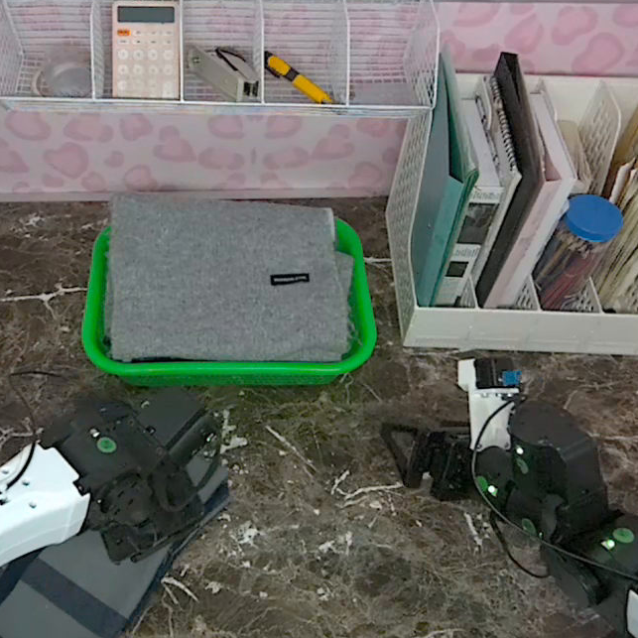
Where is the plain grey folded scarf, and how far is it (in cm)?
(189, 277), 97.5 cm
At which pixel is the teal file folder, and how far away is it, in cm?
(446, 183), 82.1 cm
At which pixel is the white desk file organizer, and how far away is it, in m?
(520, 209), 0.866 m
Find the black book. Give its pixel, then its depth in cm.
(506, 78), 94.0 cm
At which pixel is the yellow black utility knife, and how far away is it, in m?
(305, 84), 0.993 m
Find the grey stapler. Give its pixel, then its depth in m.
(237, 76), 0.911 m
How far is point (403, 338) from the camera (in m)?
1.04
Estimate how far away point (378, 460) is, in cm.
93.6
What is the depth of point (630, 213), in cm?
93.3
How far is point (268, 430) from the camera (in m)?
0.96
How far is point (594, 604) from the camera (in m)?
0.59
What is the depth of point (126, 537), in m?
0.72
